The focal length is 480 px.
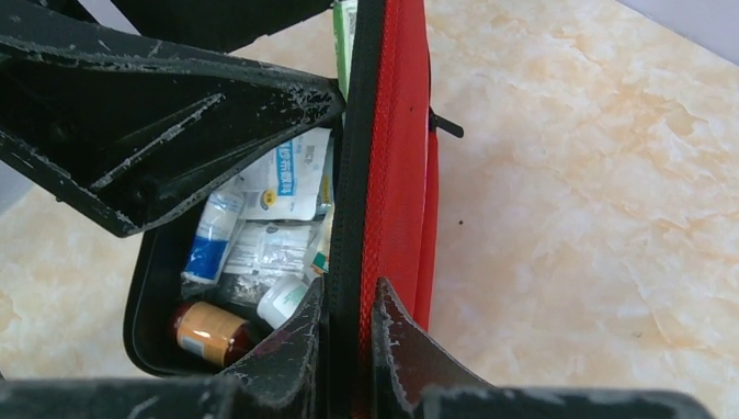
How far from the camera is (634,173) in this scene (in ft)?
1.384

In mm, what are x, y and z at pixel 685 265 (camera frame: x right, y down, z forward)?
(260, 46, 386)

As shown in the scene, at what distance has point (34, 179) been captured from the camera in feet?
0.432

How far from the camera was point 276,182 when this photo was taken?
0.428 metres

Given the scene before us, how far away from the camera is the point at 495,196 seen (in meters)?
0.436

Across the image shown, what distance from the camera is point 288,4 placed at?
189 millimetres

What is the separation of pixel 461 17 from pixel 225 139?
43.7cm

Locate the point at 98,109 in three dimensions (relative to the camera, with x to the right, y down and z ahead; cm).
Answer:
(-7.6, -2.8, 13.1)

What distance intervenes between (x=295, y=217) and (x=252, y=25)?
233 mm

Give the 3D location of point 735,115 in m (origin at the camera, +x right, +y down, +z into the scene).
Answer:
(0.329, -0.084, 0.425)

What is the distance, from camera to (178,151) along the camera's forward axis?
0.487ft

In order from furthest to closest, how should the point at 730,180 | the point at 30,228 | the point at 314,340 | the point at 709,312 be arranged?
the point at 30,228 → the point at 730,180 → the point at 709,312 → the point at 314,340

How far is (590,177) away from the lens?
42.7 centimetres

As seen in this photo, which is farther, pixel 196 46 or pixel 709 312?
pixel 709 312

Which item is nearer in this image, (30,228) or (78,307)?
(78,307)

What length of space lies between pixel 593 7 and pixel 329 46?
281 millimetres

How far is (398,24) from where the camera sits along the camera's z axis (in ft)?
0.471

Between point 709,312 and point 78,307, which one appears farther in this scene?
point 78,307

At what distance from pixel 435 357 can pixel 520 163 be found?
388 mm

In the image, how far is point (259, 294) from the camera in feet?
1.367

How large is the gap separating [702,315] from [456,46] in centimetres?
33.5

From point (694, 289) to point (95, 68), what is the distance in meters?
0.433

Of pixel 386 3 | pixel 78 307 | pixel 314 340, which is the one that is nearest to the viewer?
pixel 314 340
